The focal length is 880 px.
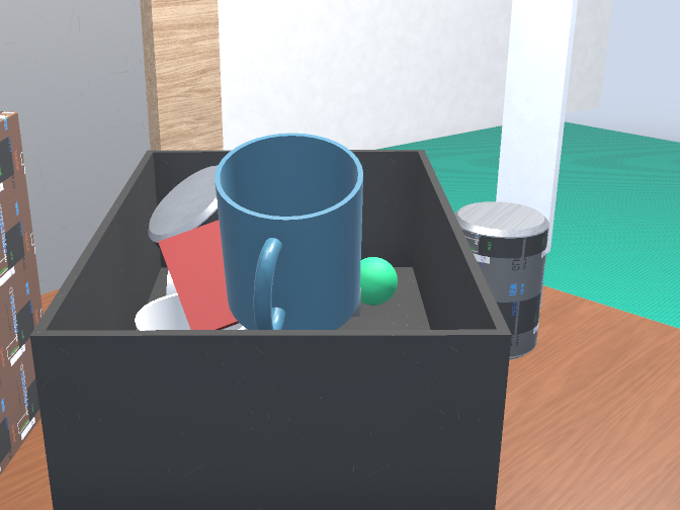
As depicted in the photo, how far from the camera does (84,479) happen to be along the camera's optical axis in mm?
506

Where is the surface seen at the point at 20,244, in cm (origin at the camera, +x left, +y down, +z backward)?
(20.8, -0.7, -56.8)

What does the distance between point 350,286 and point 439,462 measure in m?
0.12

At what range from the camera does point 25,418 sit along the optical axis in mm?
586

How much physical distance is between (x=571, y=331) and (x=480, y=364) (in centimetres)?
29.1

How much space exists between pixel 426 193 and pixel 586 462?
0.28 meters

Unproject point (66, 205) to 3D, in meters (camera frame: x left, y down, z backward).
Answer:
(0.364, -0.065, -1.162)

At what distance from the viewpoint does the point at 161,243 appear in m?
0.64

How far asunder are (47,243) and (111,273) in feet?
1.84

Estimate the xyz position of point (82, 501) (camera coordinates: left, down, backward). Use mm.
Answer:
(151, 144, -512)

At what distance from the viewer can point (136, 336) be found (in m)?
0.47

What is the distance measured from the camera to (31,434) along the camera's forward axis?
594mm

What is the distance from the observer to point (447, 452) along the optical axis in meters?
0.51

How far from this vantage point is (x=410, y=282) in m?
0.83

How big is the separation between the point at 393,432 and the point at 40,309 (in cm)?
26.7

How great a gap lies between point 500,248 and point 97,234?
294 mm

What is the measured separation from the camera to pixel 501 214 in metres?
0.69

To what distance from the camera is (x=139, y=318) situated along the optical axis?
22.80 inches
